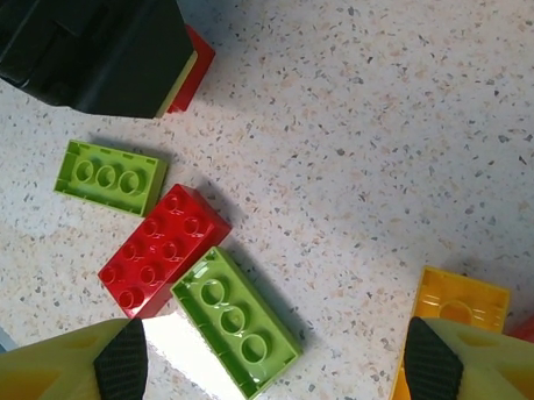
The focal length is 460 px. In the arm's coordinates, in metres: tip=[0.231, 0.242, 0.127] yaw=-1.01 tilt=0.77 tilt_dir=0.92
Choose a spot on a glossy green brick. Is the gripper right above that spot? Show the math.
Glossy green brick: at (242, 330)
Spot straight below the gripper: (362, 313)
Error right in the image ≈ -0.052 m
Error up in the image ≈ -0.008 m
Image right, in the arm's axes = (cos(yaw), sin(yaw)) = (cos(-1.01), sin(-1.01)) = (0.532, -0.847)
Image up, in the arm's axes = (-sin(yaw), cos(yaw)) = (0.847, 0.532)
Move = error right × image right + error up × image up = -0.052 × (0.532, -0.847) + (-0.008) × (0.847, 0.532) = (-0.034, 0.040) m
Goal = tip + move = (0.231, 0.242) + (-0.034, 0.040) = (0.197, 0.282) m
Distance to move = √((-0.034)² + 0.040²) = 0.052 m
Lined up (within 0.02 m)? 0.052 ≥ 0.02, so no
